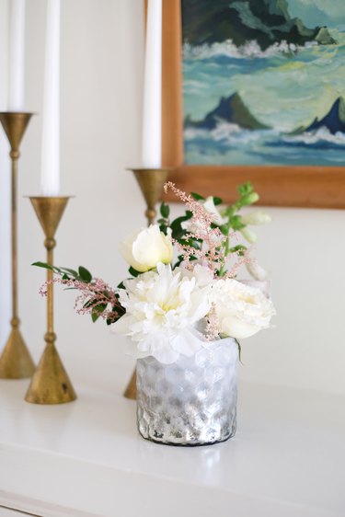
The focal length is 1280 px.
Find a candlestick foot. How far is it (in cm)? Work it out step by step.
Location: (51, 380)
Opposite edges: (50, 403), (51, 342)
Size in the image = sqrt((51 - 50)^2 + (403 - 342)^2) = 61 px
True size ≈ 6.6 cm
Distance from the camera = focal length * true size / size in the image = 1280 * 6.6 / 61 = 138.5 cm
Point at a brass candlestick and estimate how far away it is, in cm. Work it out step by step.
Location: (151, 197)
Opposite edges: (131, 397), (153, 169)
Size in the image = sqrt((153 - 131)^2 + (397 - 169)^2) = 229 px
True size ≈ 24.9 cm
Distance from the camera = focal length * true size / size in the image = 1280 * 24.9 / 229 = 139.2 cm
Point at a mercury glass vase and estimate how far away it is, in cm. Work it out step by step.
Location: (189, 396)
Opposite edges: (139, 430), (237, 363)
Size in the image = sqrt((237 - 139)^2 + (430 - 363)^2) = 119 px
True size ≈ 11.5 cm
Distance from the camera = focal length * true size / size in the image = 1280 * 11.5 / 119 = 123.7 cm
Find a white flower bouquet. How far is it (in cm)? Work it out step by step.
Location: (183, 315)
Opposite edges: (176, 443), (190, 195)
Size in the image = sqrt((190 - 176)^2 + (443 - 195)^2) = 248 px
True size ≈ 24.0 cm
Distance from the camera = focal length * true size / size in the image = 1280 * 24.0 / 248 = 123.9 cm
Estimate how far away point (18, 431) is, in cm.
128.7
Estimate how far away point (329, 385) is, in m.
1.430
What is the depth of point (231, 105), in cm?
145.1
